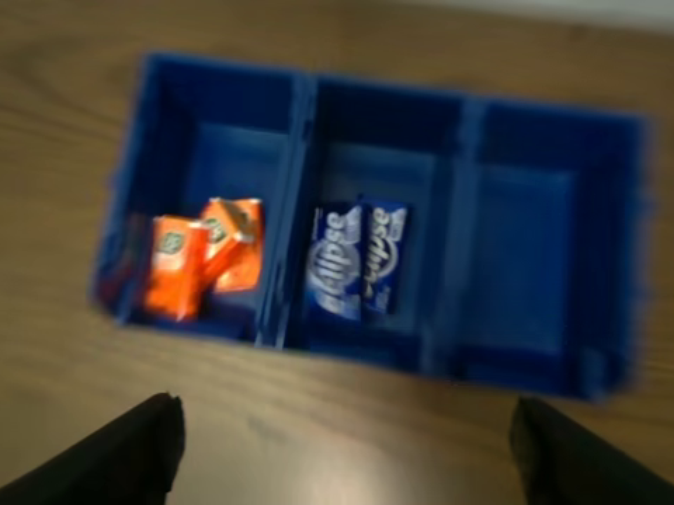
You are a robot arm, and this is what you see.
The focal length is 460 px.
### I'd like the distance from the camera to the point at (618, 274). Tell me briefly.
In this image, the depth of the point at (618, 274) is roughly 25.5 centimetres.

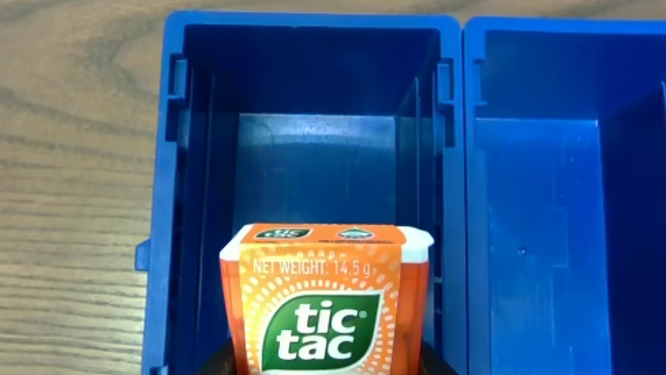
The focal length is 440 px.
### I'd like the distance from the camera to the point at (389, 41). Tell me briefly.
In this image, the depth of the point at (389, 41) is roughly 15.7 centimetres.

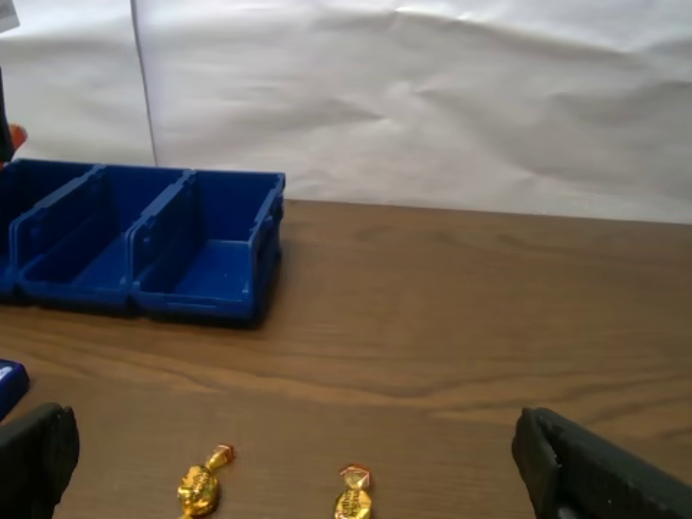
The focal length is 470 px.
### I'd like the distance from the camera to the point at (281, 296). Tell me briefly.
In this image, the depth of the point at (281, 296) is roughly 42.9 centimetres.

